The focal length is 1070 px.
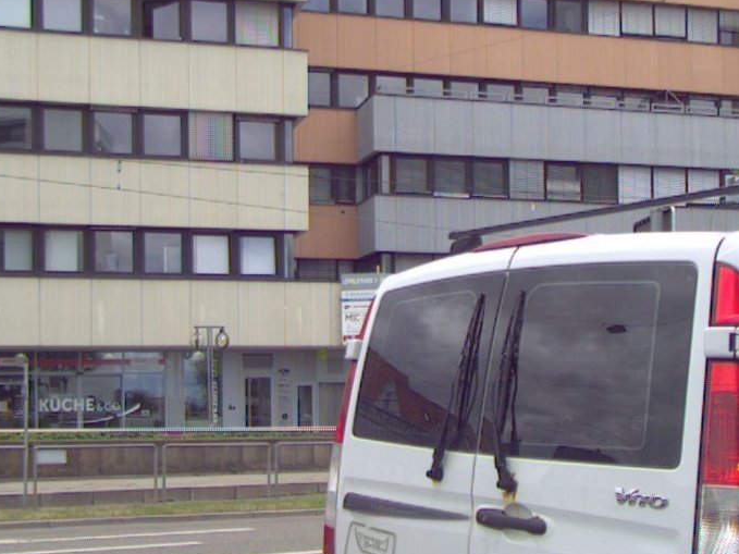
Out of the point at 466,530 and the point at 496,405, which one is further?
the point at 496,405

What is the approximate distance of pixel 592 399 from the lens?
7.91ft

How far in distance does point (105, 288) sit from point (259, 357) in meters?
6.45

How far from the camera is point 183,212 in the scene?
35764 mm

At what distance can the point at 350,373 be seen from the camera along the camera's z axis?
12.2 ft

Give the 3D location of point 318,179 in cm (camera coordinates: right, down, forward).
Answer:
(-219, -386, 4502)

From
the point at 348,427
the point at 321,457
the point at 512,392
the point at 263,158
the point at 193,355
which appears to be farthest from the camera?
the point at 193,355

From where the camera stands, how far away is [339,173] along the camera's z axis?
45313mm

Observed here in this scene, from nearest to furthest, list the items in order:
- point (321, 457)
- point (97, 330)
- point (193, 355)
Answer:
point (321, 457) → point (97, 330) → point (193, 355)

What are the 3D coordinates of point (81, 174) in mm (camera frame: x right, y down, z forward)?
(-9440, -3171, 34860)

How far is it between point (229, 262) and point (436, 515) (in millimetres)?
34144

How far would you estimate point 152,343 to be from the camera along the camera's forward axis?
3741 centimetres

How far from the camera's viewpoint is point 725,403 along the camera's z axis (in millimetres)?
2413

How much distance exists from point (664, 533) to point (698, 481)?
132 millimetres

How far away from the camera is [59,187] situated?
34.6 meters

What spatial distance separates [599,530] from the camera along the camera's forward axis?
235cm

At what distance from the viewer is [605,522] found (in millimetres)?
2345

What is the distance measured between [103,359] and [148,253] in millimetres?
9138

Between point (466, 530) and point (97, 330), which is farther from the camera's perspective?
point (97, 330)

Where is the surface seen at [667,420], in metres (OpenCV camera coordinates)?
(0.64, 0.30, 2.33)

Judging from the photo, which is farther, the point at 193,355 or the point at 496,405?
the point at 193,355

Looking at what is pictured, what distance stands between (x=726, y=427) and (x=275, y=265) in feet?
114

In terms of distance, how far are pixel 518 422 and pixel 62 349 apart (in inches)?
1355
